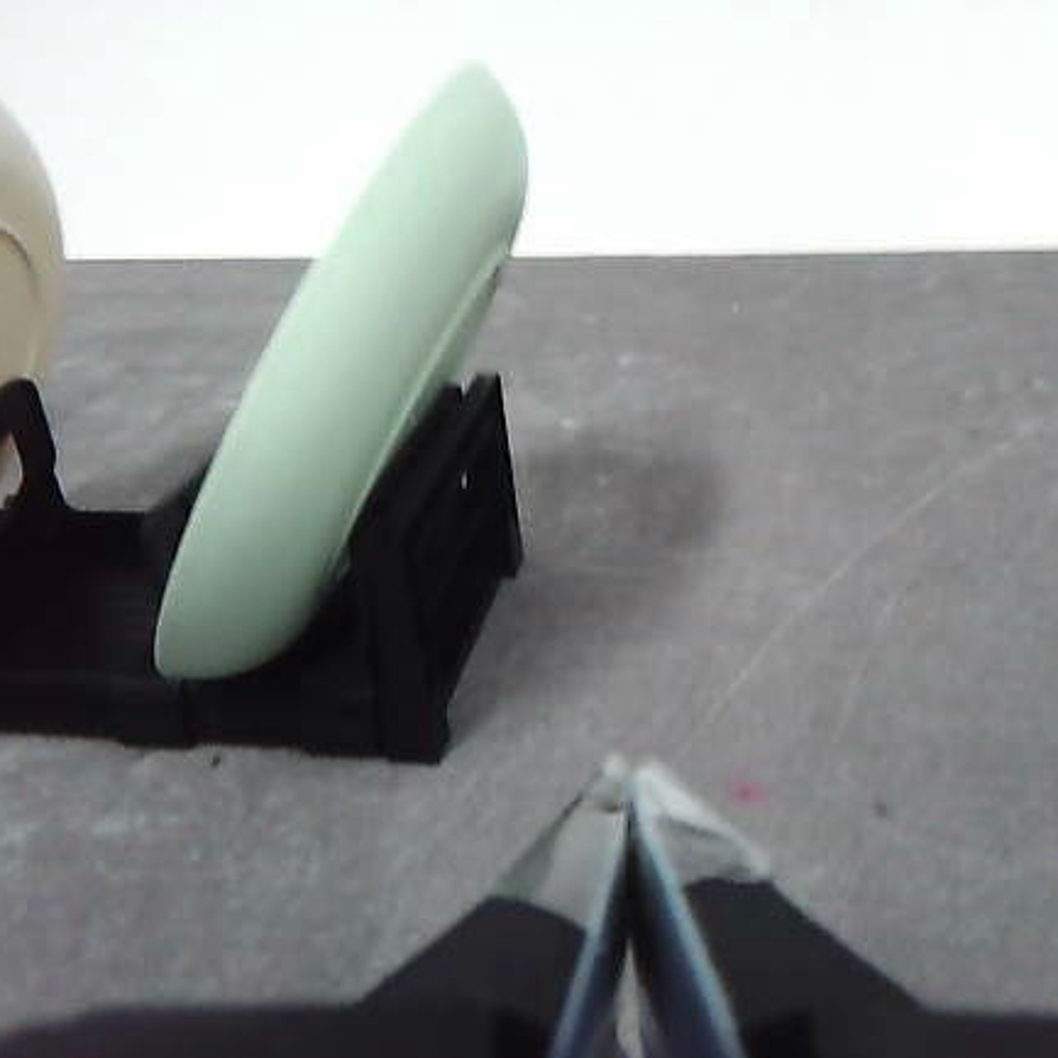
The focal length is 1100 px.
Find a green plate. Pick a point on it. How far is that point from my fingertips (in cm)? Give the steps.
Where the fingertips would meet: pixel (631, 795), depth ≈ 13.4 cm
Green plate: pixel (333, 404), depth ≈ 24.4 cm
Ahead = object depth - fingertip depth = 24.4 - 13.4 = 11.0 cm
Right of the fingertips ≈ -6.6 cm
Down from the fingertips ≈ -6.6 cm
Distance = √(ahead² + right² + down²) = √(11.0² + (-6.6)² + (-6.6)²) = 14.4 cm
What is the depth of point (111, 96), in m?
0.747
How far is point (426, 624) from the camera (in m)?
0.318
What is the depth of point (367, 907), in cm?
28.3
